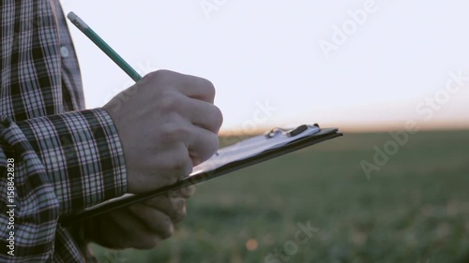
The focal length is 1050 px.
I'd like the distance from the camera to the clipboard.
about 98.9 cm

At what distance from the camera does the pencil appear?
about 103.2 cm

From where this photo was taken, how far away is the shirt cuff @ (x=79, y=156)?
about 91.9 cm

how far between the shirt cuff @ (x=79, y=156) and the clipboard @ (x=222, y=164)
about 14.4 cm

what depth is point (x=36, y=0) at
about 104.7 cm

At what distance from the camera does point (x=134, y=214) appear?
about 108.5 cm

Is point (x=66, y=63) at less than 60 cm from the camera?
no

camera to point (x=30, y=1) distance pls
about 103.4 cm

